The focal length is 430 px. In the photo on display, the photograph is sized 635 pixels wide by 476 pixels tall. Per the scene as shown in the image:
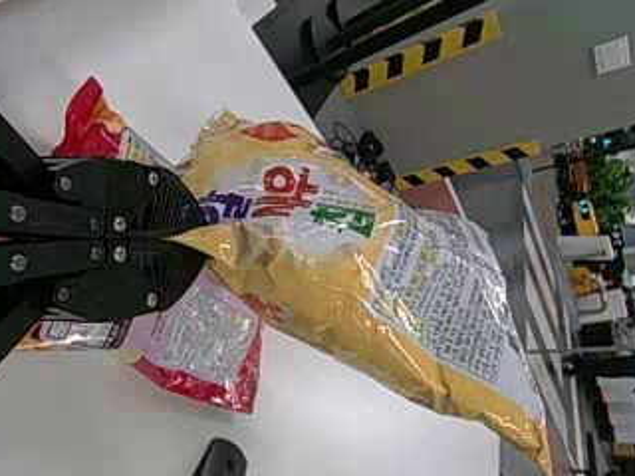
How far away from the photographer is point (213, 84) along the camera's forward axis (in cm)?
43.4

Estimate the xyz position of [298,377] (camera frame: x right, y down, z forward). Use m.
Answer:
(-0.020, 0.153, 0.474)

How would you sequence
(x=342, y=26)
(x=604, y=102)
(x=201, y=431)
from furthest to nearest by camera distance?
(x=342, y=26) → (x=604, y=102) → (x=201, y=431)

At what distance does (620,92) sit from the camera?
70.04 inches

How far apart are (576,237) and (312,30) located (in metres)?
7.630

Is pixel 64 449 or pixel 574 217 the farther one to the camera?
pixel 574 217

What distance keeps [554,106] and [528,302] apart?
4.134 metres

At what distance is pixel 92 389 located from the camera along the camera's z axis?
295mm

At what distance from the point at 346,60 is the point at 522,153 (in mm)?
1219

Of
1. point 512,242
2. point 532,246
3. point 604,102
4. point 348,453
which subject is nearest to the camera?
point 348,453

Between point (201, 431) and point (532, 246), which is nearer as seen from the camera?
point (201, 431)

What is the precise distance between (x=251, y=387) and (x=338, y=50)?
2.050m

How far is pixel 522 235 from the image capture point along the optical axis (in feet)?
19.616

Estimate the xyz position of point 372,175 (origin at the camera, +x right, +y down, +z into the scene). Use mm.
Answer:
(279, -317, 2175)

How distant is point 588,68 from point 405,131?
2.811 feet

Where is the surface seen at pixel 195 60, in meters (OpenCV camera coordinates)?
(-0.117, -0.171, 0.418)

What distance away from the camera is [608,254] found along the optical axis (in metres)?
7.560

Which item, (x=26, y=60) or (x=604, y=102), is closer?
(x=26, y=60)

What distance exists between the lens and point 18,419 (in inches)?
10.19

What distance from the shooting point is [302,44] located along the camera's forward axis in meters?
2.003

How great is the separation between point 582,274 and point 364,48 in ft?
29.953

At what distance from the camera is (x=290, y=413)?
45.4cm

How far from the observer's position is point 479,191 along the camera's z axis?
14.133 ft
